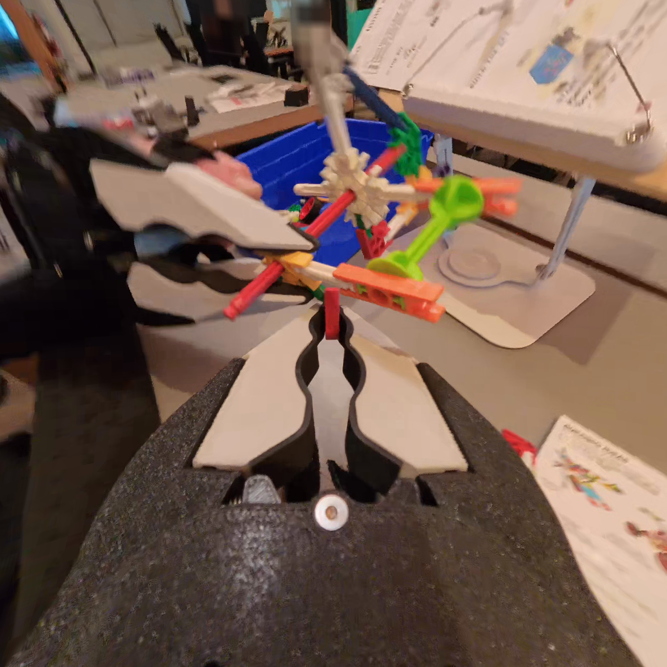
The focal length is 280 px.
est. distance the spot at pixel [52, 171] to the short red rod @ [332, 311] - 0.138 meters
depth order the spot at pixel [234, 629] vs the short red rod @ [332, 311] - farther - the short red rod @ [332, 311]
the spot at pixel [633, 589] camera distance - 0.157 meters
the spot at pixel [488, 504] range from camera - 0.057 meters
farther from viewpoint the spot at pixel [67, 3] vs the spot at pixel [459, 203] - the spot at pixel [67, 3]
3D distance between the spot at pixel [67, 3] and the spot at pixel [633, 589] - 7.832 meters
